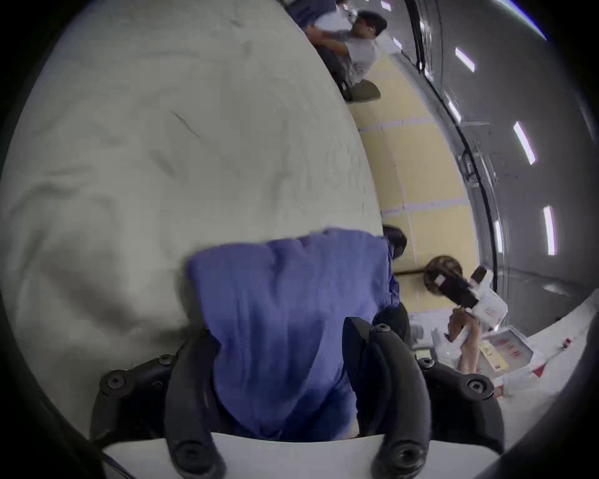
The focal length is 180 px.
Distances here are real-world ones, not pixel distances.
Euclidean distance the point at 428,123 to the point at 327,197 ... 210 cm
the point at 190,101 z-depth ... 8 cm
the point at 369,134 depth from viewpoint ... 162 cm
